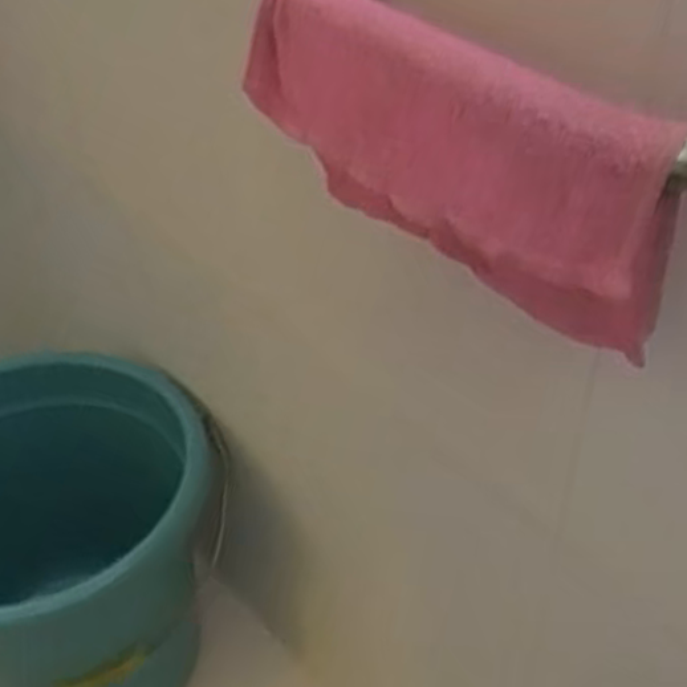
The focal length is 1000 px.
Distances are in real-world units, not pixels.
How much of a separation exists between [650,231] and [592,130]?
0.052 meters

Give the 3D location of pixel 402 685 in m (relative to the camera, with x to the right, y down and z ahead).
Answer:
(0.061, 0.352, 1.034)

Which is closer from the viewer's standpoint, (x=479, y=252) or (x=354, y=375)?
(x=479, y=252)

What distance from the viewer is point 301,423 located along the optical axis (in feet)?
3.108

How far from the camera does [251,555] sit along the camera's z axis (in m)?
1.090

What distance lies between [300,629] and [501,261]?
72.4 cm

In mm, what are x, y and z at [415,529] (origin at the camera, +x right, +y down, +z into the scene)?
(69, 178, 956)

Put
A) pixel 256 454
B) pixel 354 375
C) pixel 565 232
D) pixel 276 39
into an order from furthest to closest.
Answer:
pixel 256 454 → pixel 354 375 → pixel 276 39 → pixel 565 232

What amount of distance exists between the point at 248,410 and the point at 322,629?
0.259 meters

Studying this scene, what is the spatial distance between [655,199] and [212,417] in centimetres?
69.4

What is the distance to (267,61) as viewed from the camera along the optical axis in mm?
525

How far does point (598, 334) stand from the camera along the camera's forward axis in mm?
451

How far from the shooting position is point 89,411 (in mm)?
1069

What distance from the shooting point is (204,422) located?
1.026 meters

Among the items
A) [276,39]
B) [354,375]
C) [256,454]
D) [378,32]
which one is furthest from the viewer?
[256,454]

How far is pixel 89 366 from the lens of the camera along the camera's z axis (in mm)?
1075

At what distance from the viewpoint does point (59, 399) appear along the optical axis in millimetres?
1078

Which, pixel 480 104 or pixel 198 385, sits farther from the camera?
pixel 198 385

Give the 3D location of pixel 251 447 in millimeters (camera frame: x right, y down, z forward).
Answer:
(-93, 105, 1011)

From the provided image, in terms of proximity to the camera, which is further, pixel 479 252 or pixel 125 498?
pixel 125 498

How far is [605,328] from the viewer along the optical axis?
1.450 ft

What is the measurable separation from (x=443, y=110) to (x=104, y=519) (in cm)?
71.6

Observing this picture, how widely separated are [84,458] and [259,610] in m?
0.255
